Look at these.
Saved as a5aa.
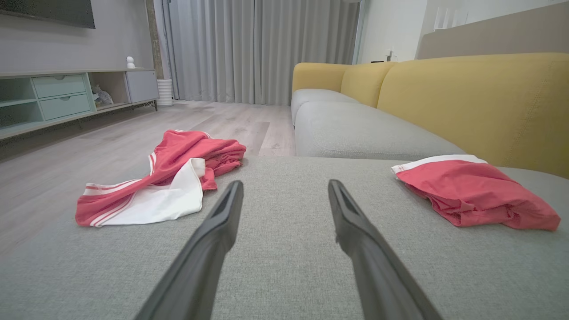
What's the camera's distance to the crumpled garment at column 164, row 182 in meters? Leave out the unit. 0.33
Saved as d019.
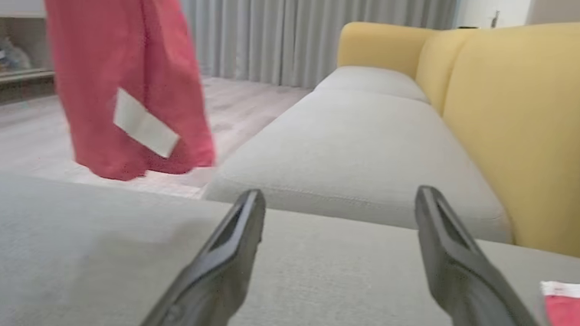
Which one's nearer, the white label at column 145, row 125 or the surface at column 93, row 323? surface at column 93, row 323
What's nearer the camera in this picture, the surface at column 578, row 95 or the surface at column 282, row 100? surface at column 578, row 95
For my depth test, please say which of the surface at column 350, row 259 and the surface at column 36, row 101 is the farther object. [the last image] surface at column 36, row 101
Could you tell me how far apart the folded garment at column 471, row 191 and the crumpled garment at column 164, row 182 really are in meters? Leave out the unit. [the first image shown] 0.44
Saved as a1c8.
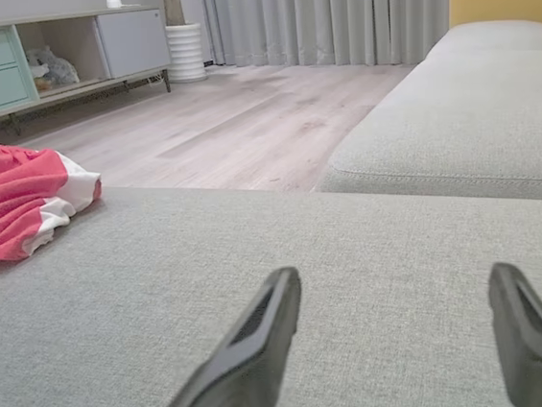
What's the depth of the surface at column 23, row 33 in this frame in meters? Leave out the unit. 2.75
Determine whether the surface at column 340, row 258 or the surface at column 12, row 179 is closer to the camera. surface at column 340, row 258
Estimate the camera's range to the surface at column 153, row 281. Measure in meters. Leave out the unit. 0.35
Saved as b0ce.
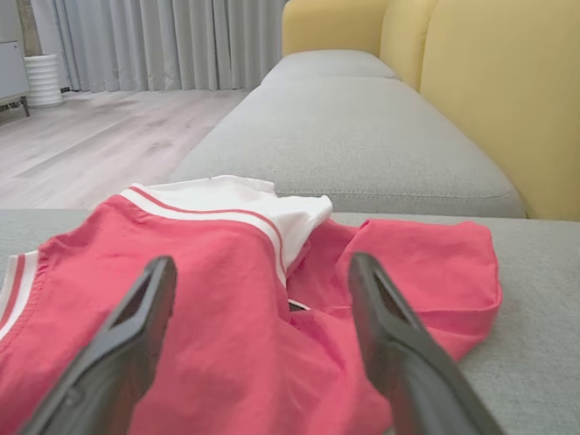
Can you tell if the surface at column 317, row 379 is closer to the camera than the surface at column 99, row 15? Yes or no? Yes
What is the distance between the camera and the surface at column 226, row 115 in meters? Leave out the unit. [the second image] 2.48
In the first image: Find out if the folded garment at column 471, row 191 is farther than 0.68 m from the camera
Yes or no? No
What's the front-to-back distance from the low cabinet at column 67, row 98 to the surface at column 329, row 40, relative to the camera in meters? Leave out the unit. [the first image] 1.80
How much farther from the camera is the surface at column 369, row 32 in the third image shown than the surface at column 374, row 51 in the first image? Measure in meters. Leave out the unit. 1.05
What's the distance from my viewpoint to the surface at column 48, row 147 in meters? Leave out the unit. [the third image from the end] 1.76
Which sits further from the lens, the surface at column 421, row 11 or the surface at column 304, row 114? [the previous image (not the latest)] surface at column 421, row 11
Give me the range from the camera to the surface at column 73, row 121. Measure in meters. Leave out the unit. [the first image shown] 2.03
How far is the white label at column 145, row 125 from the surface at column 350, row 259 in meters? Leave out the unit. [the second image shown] 0.24
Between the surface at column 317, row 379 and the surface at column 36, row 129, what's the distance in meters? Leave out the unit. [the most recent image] 2.85
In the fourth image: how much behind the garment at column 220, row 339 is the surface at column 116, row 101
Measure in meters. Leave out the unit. 3.02
